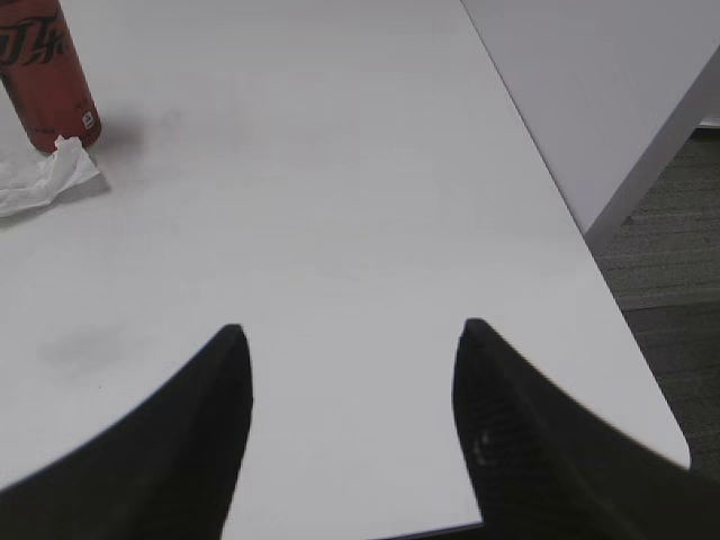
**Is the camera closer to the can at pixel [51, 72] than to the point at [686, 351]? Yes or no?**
Yes

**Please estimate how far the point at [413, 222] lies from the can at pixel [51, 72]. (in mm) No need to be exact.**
287

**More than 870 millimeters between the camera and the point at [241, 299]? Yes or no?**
No

